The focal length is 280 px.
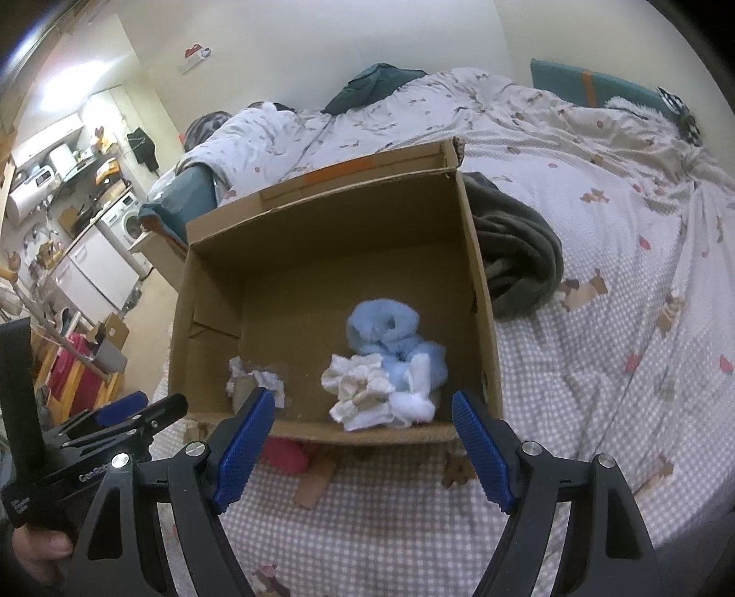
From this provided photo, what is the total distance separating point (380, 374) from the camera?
0.188m

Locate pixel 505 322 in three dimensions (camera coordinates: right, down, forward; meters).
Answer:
(0.141, 0.004, 0.260)

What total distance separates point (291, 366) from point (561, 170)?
1.868ft

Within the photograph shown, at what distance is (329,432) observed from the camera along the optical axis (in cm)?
18.0

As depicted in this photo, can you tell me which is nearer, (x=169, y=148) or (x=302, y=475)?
(x=302, y=475)

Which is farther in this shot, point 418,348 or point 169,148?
point 169,148

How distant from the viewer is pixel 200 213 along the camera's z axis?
59.0cm

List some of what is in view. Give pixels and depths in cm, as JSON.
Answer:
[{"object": "cardboard box", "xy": [478, 276], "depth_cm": 16.4}]

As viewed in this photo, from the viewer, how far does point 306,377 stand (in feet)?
0.927

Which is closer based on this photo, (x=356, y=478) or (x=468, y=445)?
(x=468, y=445)

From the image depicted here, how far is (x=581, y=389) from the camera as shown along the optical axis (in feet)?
0.628

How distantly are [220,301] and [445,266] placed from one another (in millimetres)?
255

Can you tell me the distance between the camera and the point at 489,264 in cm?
26.0

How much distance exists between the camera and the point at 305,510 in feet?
0.649

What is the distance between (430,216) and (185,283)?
0.837ft

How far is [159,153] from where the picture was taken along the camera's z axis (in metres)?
2.241

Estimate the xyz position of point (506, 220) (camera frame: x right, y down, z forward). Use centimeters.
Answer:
(14.0, -9.8, 24.4)

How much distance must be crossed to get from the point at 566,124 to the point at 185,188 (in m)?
1.040
